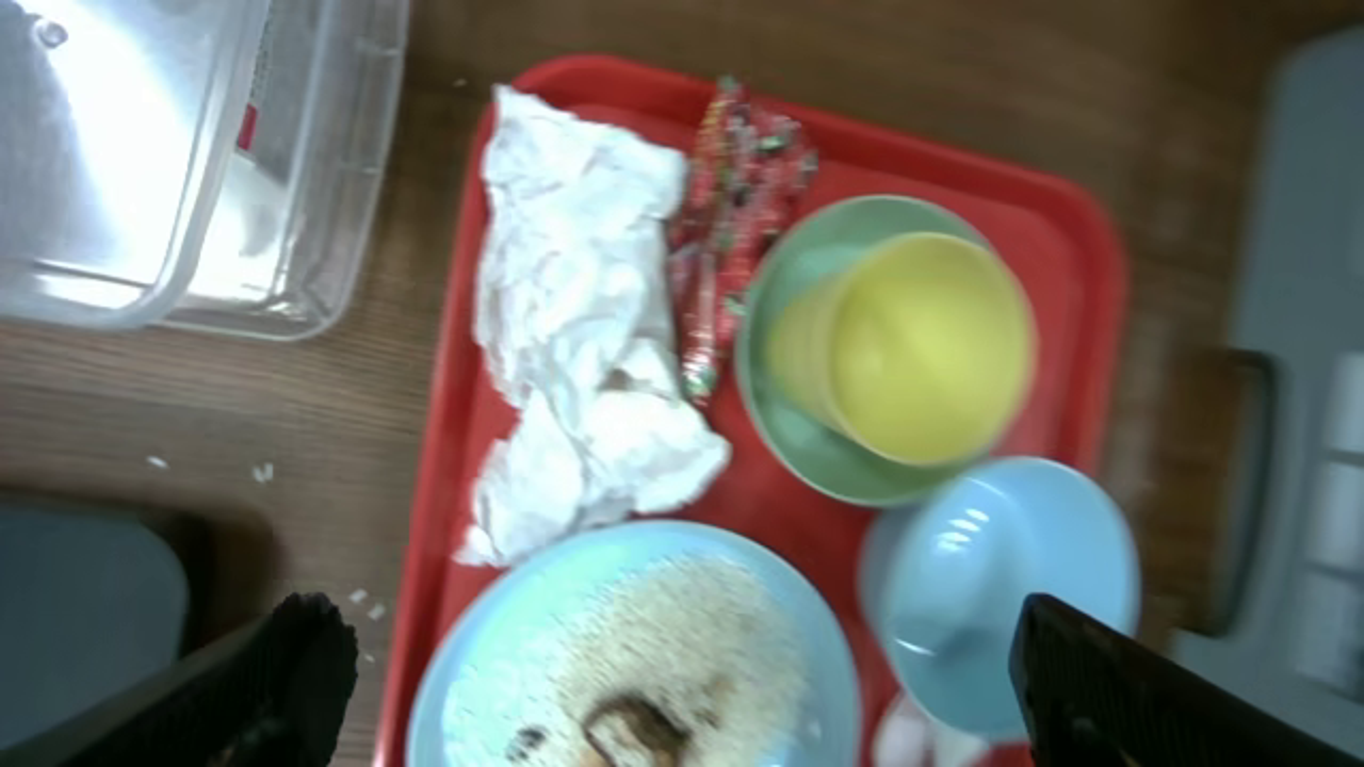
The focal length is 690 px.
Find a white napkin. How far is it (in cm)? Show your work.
Location: (612, 450)
Edges: (591, 524), (617, 129)
Size in pixels = √((617 − 591)² + (524 − 129)²) = 396 px
True size ≈ 15.5 cm
Distance = focal length × true size ÷ size in pixels = 690 × 15.5 ÷ 396 = 27.0 cm
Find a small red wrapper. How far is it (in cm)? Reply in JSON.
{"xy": [755, 162], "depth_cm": 28.8}
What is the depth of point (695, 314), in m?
0.29
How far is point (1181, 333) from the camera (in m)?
0.36
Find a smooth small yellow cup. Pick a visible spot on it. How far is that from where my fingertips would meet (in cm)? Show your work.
Where the fingertips would meet: at (676, 630), depth ≈ 9.5 cm
Smooth small yellow cup: at (902, 344), depth ≈ 24.2 cm
Forward = object depth − fingertip depth = 24.2 − 9.5 = 14.7 cm
Right of the fingertips ≈ 7.7 cm
Down from the fingertips ≈ -4.8 cm
Total distance = √(forward² + right² + down²) = √(14.7² + 7.7² + (-4.8)²) = 17.3 cm
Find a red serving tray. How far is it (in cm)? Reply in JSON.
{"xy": [1045, 224], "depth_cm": 33.3}
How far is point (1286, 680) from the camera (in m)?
0.32
